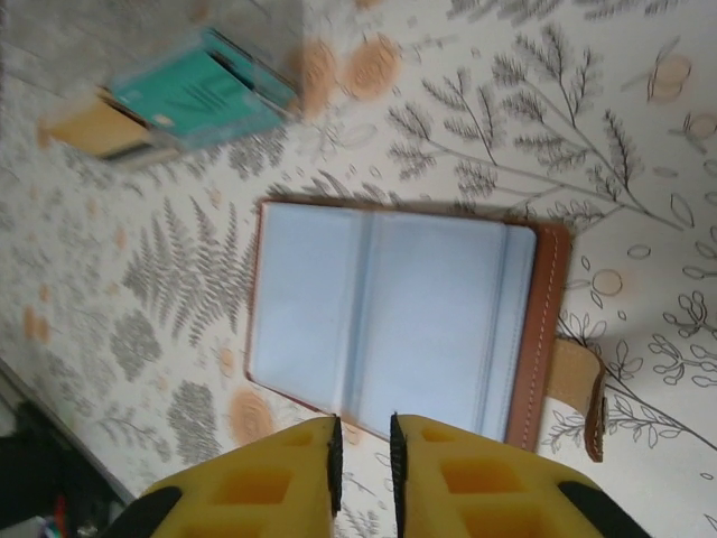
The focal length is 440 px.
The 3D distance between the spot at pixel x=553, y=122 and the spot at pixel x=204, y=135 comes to eight inches.
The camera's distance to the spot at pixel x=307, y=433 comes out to three inches.
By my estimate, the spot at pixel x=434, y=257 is seven inches from the camera.
